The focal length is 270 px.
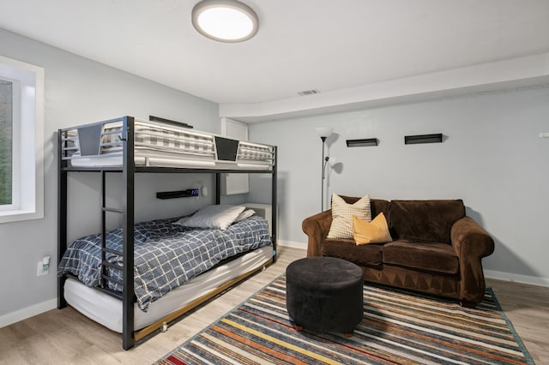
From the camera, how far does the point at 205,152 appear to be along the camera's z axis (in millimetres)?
2594

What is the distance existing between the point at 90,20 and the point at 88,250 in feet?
6.08

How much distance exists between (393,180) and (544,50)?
1.95m

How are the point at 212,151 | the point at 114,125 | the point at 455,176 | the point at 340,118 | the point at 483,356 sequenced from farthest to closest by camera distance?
the point at 340,118, the point at 455,176, the point at 212,151, the point at 114,125, the point at 483,356

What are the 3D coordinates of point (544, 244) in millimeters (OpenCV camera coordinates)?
(3001, 692, 3000)

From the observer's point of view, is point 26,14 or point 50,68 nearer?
point 26,14

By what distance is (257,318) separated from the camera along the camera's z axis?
2.31 meters

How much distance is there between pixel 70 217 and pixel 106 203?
1.09 feet

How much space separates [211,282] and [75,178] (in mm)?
1657

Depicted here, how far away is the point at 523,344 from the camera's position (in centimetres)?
197

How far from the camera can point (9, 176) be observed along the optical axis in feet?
7.98

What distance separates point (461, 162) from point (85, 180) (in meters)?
4.27

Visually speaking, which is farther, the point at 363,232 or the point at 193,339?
the point at 363,232

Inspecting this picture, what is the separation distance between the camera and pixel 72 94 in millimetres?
2590

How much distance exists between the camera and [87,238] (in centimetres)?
252

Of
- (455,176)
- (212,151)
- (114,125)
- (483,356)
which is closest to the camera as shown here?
(483,356)

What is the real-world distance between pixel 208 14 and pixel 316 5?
76 centimetres

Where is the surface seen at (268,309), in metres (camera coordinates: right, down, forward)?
(-0.06, 1.16, 2.46)

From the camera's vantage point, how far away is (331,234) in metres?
3.28

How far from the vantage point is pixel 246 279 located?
318 centimetres

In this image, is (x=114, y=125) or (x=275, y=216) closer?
(x=114, y=125)

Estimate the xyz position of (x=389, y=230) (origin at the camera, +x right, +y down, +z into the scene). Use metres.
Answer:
(1.42, 0.59, 3.34)

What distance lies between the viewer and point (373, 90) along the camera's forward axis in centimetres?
347
